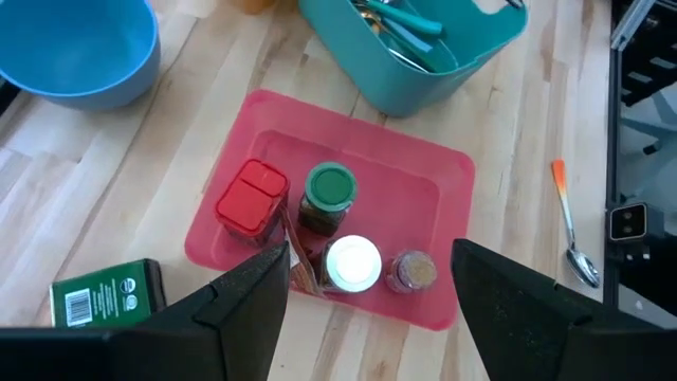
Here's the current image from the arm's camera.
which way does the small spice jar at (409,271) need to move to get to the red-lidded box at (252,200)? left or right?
Left.
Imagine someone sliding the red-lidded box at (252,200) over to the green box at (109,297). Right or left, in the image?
Left.
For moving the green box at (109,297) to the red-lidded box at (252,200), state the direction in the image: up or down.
Up.
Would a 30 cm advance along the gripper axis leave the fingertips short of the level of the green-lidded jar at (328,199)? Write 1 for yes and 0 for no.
0
